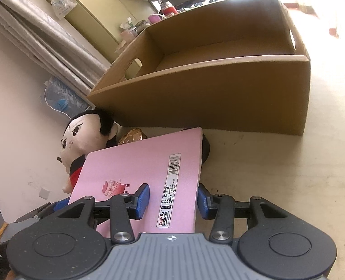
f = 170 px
Prompt: Compare the point at (260, 79) with the table located at (286, 173): which one is closer to the camera?
Response: point at (260, 79)

Prompt: Which one is farther, camera-wise: the point at (216, 198) or the point at (131, 140)?
Response: point at (131, 140)

Prompt: What depth does the camera see the point at (56, 86) at? (Unit: millimeters) Just the number.
Response: 948

Prompt: camera to the point at (113, 207) distance pls
(Unit: millimeters) Just the number.
Response: 78

